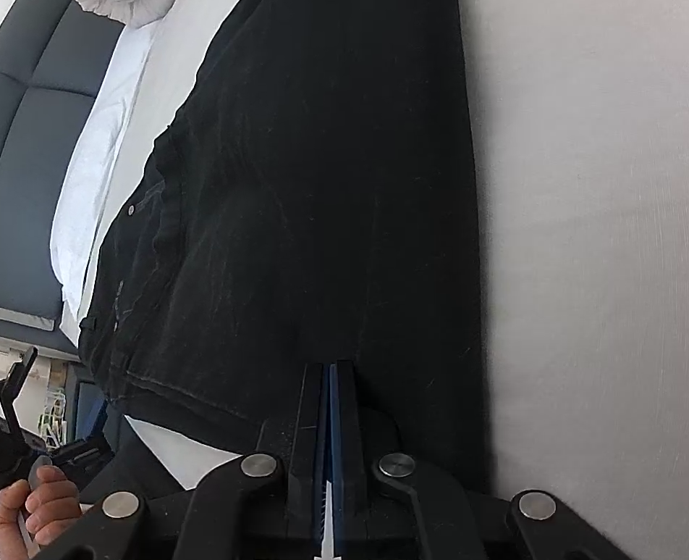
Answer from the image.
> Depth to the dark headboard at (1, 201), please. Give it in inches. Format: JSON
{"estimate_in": 57.9}
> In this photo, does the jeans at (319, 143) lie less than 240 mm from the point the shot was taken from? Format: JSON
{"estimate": true}
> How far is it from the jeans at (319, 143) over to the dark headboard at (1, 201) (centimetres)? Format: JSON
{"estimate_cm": 196.8}
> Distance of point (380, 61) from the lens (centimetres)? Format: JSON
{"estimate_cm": 14.1}
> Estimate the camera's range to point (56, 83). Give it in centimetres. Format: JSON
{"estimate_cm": 156.1}
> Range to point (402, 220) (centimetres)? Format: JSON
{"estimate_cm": 12.9}
